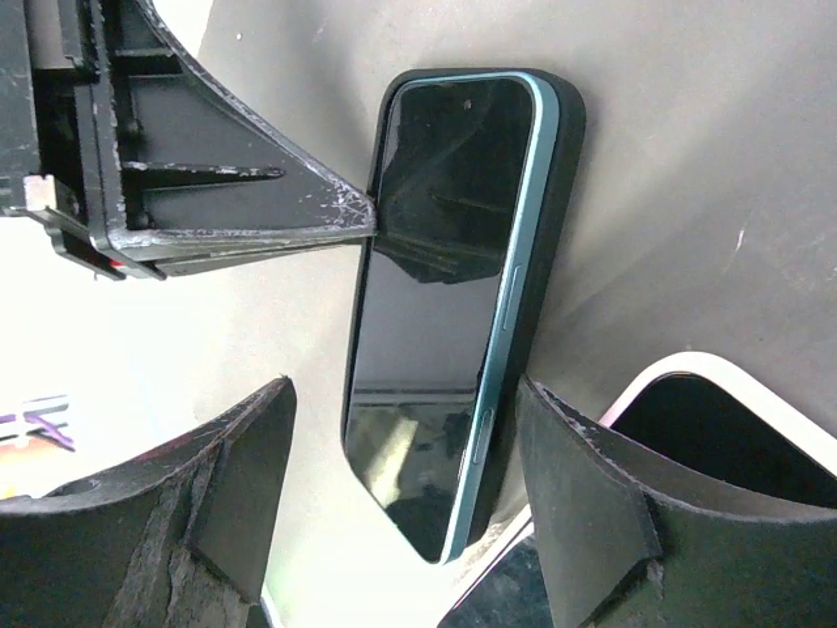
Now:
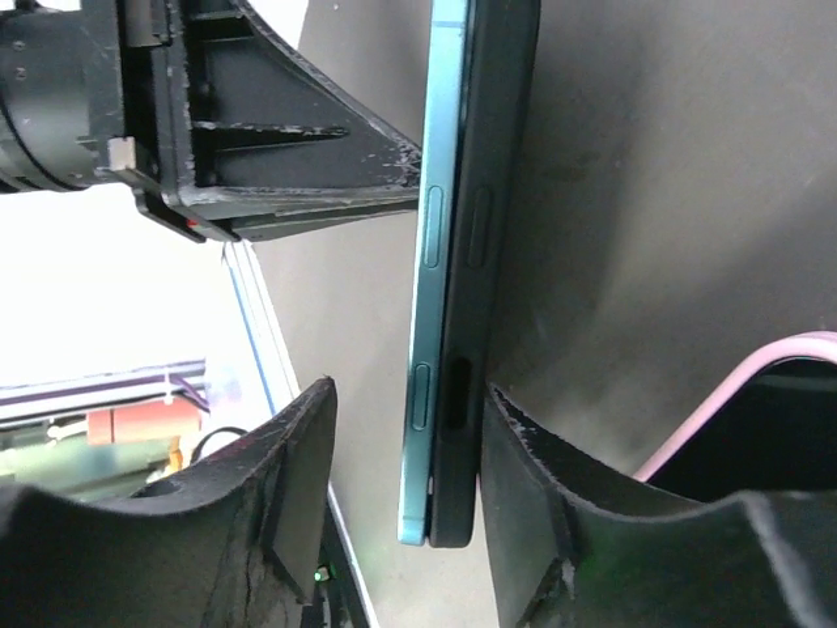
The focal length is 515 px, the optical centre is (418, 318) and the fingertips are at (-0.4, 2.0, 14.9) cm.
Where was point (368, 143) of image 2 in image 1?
[304, 184]
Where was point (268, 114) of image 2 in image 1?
[200, 153]
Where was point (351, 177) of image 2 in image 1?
[289, 217]
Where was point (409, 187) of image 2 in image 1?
[347, 227]
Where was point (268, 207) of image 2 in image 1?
[204, 248]
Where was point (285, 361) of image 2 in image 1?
[179, 395]
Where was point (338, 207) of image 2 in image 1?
[275, 247]
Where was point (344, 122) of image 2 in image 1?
[280, 163]
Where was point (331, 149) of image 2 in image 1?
[267, 190]
